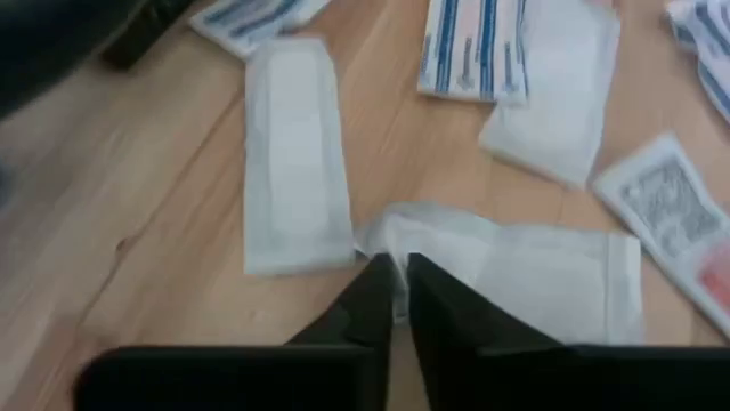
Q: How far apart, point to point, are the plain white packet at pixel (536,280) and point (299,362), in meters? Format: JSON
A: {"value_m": 0.093}
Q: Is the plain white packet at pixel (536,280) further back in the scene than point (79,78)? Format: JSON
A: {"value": false}
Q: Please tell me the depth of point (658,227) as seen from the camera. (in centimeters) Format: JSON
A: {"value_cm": 11.5}
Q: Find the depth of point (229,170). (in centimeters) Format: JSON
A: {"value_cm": 12.4}
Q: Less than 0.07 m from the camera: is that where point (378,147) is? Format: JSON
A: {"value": false}
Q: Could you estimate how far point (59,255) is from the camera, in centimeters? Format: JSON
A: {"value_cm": 11.3}
